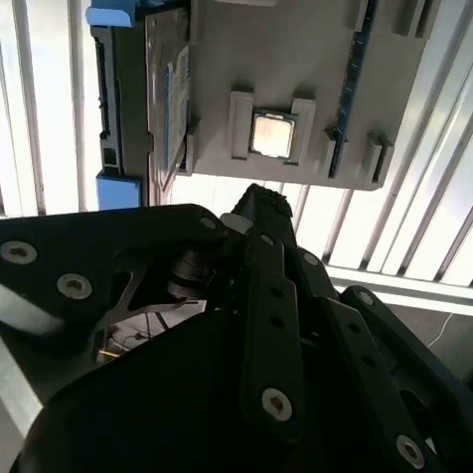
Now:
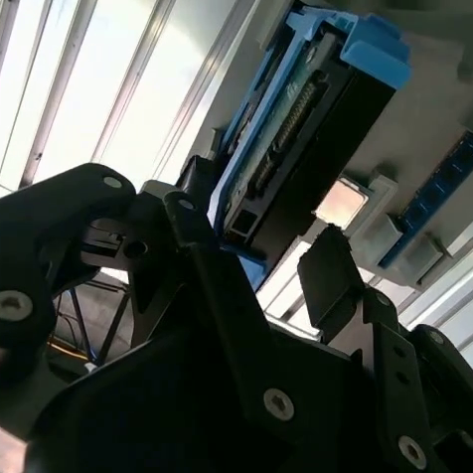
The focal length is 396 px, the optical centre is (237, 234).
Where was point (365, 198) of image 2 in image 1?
[291, 123]
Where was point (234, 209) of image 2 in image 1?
[102, 151]
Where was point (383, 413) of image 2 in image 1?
on the gripper
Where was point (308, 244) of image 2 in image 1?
[273, 183]
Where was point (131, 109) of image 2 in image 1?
[88, 125]
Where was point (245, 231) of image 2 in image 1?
[114, 162]
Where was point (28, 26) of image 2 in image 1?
out of view
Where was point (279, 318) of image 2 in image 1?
hidden
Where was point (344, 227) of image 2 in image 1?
[286, 154]
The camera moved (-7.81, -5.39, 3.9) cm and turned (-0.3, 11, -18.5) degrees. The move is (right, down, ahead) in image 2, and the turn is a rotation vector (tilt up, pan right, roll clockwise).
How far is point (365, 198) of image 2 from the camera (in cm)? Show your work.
Match in image 1: (291, 123)
Lens distortion: small
With the camera's turn undone = (291, 123) rotated by (0.3, -11, 18.5) degrees = (248, 133)
Disparity in x = 248 - 365 = -117 px
Pixels from centre = 248 - 237 = 11 px
Depth = (focal length × move right - pixels from centre × move ahead) / disparity = (396 × (-7.81) - 11 × 3.9) / (-117) = (-3092.76 - 42.9) / (-117) = -3135.66 / (-117) = 26.8 cm
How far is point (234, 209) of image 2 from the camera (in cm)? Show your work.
Match in image 1: (102, 151)
Lens distortion: small
With the camera's turn undone = (102, 151) rotated by (0.3, -11, 18.5) degrees = (49, 87)
Disparity in x = 49 - 234 = -185 px
Pixels from centre = 49 - 237 = -188 px
Depth = (focal length × move right - pixels from centre × move ahead) / disparity = (396 × (-7.81) - (-188) × 3.9) / (-185) = (-3092.76 - (-733.2)) / (-185) = -2359.56 / (-185) = 12.8 cm
